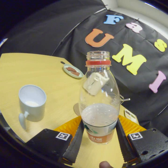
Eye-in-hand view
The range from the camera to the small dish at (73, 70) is sixty-nine centimetres.
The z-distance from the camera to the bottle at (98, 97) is nine centimetres.
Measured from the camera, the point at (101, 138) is ten centimetres away.
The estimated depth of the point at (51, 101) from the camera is thirty centimetres.
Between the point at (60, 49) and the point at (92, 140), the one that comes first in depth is the point at (92, 140).
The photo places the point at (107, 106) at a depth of nine centimetres.
